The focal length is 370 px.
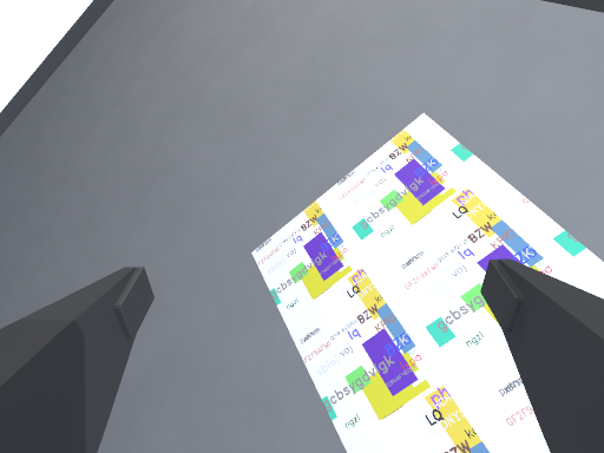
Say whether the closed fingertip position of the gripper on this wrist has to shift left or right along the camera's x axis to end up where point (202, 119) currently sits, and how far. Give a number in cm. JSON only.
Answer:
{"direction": "left", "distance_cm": 13.9}

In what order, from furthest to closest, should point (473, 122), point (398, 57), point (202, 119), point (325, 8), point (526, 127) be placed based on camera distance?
point (202, 119) > point (325, 8) > point (398, 57) > point (473, 122) > point (526, 127)

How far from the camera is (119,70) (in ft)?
2.289

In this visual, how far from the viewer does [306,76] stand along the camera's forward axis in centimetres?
43.5

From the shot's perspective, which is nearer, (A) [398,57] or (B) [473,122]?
(B) [473,122]

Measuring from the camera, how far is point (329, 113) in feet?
1.293

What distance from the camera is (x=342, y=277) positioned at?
31.4cm

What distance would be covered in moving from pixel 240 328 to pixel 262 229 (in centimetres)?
9.9

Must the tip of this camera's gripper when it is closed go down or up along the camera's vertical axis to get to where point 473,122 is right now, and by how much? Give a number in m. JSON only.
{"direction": "up", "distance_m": 0.101}

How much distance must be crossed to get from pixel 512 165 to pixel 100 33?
0.895m

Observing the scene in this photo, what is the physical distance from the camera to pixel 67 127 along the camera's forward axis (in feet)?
2.336

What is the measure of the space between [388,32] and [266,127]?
0.550 feet

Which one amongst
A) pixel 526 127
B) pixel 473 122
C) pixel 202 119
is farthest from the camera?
pixel 202 119

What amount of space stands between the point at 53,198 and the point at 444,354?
2.138ft

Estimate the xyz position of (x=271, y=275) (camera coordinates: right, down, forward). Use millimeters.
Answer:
(-28, 46, 350)

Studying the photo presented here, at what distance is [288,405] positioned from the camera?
0.969 feet

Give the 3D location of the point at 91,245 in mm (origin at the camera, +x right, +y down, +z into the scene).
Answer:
(-294, 27, 518)

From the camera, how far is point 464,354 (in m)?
0.250

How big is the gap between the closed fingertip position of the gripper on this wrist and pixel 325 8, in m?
0.470

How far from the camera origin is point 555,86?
28.9cm

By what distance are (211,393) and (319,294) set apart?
0.133 meters

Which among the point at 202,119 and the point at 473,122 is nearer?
the point at 473,122

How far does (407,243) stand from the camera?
29.8 cm

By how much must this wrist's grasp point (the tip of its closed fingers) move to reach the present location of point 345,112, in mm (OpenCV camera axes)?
(41, -131, 289)

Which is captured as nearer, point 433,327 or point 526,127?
point 433,327

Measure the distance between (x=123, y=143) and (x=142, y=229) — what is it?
0.622 ft

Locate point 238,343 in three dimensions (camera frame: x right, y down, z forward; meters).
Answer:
(-0.058, 0.107, 0.340)
